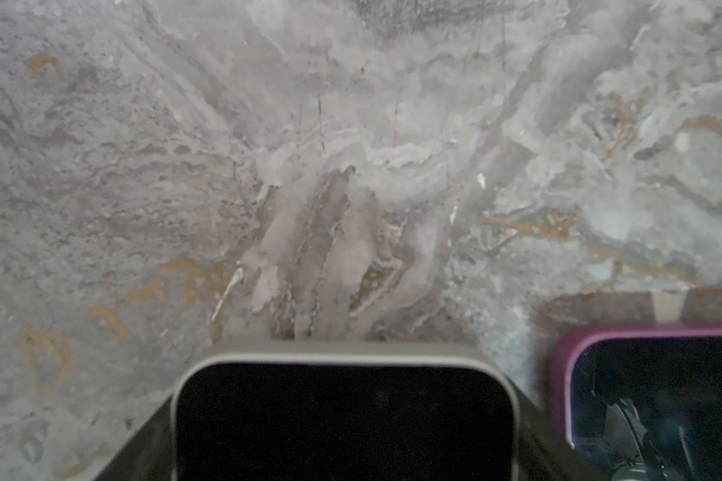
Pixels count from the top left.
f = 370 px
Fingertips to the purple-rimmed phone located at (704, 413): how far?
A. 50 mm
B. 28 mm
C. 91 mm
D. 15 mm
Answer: C
